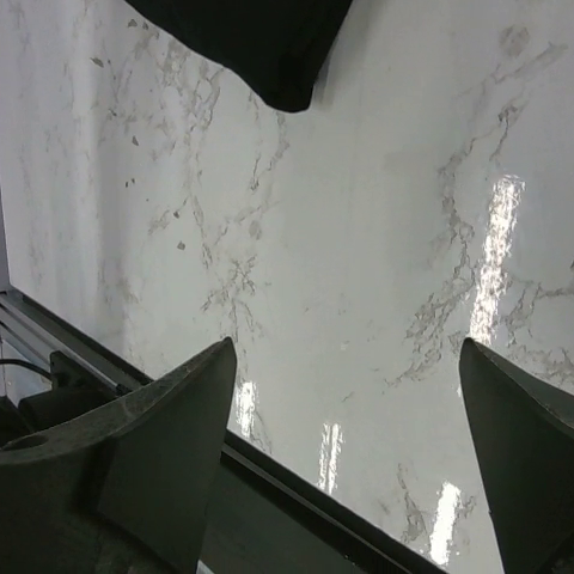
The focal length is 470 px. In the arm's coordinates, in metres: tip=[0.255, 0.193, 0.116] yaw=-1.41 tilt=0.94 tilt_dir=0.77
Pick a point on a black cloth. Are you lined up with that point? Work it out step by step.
Black cloth: pixel (274, 42)
Where the gripper would land if lowered vertically: (478, 305)
Gap right in the picture ~ -0.116 m
Gap up in the picture ~ 0.141 m
Picture right, in the arm's axes = (cos(yaw), sin(yaw)) = (cos(-1.41), sin(-1.41)) = (0.160, -0.987)
Picture up, in the arm's axes = (-sin(yaw), cos(yaw)) = (0.987, 0.160)
Move = gap right * picture right + gap up * picture up = -0.116 * (0.160, -0.987) + 0.141 * (0.987, 0.160) = (0.121, 0.137) m
Goal = tip + move = (0.255, 0.193) + (0.121, 0.137) = (0.376, 0.330) m
Length of the move = sqrt(0.121**2 + 0.137**2) = 0.183 m
Lined up (within 0.02 m)? 0.183 >= 0.02, so no
